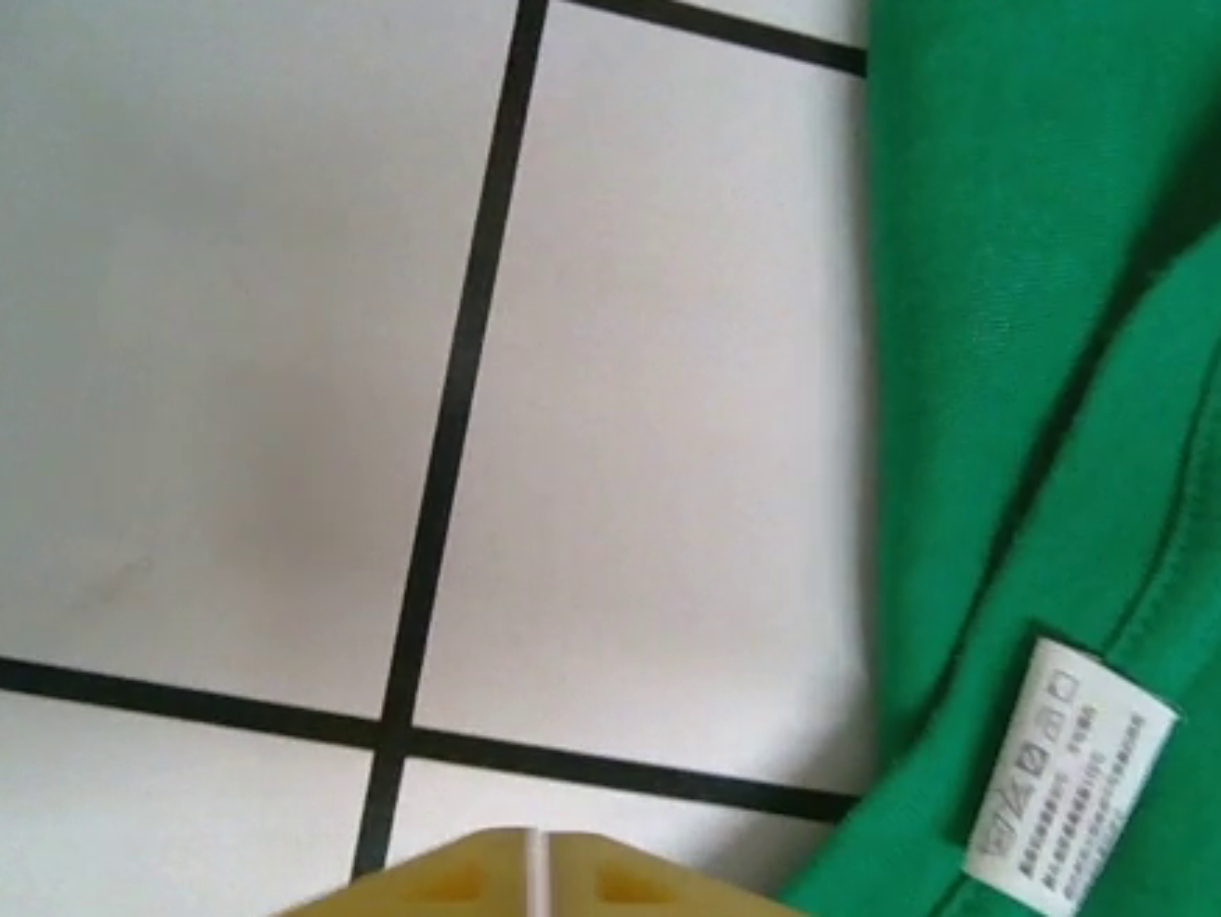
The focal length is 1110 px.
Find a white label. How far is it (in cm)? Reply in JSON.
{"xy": [1063, 773], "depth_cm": 14.0}
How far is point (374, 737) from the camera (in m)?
0.137
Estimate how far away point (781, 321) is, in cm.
14.7
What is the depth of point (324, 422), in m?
0.138
